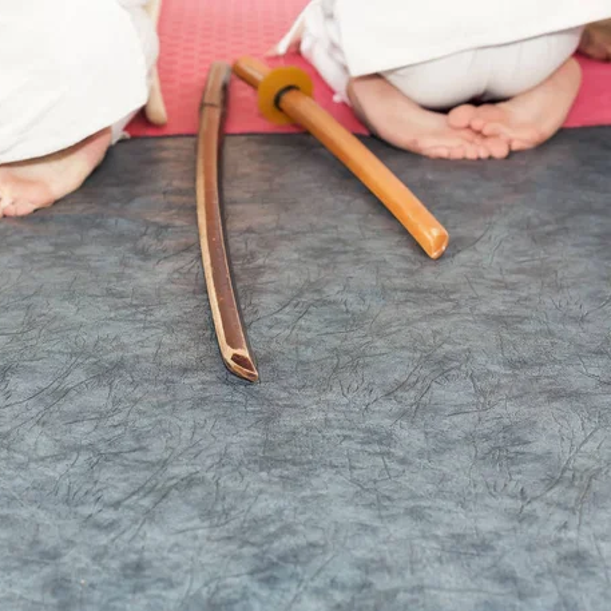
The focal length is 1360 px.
* **the wooden practice sword near 215,229 depth value:** 2.16 m
* **pixel 302,92 vs pixel 411,371 closest:** pixel 411,371
* **pixel 539,154 camera range:** 2.43 m
* **3D dist pixel 539,154 to the wooden practice sword near 215,229:** 0.66 m
* **depth at pixel 584,461:** 1.77 m
